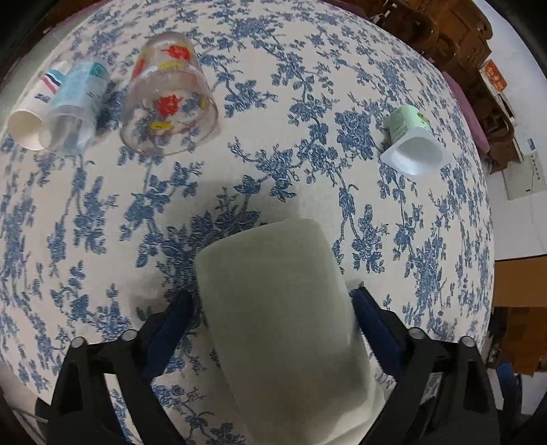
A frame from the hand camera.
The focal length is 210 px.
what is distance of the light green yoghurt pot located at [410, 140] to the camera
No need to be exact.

The light green yoghurt pot located at [410, 140] has a depth from the camera of 152 mm.

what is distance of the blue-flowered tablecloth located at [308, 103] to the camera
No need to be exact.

The blue-flowered tablecloth located at [308, 103] has a depth from the camera of 174 mm.

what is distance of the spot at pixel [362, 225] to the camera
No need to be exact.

The spot at pixel [362, 225] has a depth from the camera of 170 mm.

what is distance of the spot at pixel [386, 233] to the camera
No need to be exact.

The spot at pixel [386, 233] has a depth from the camera of 176 mm.

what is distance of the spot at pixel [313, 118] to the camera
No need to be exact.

The spot at pixel [313, 118] has a depth from the camera of 173 mm.

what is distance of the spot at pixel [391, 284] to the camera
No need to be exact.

The spot at pixel [391, 284] has a depth from the camera of 171 mm.

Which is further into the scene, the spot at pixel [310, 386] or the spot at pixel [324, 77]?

Between the spot at pixel [310, 386] and the spot at pixel [324, 77], the greater distance from the camera belongs to the spot at pixel [324, 77].

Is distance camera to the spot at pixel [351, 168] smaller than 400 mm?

yes

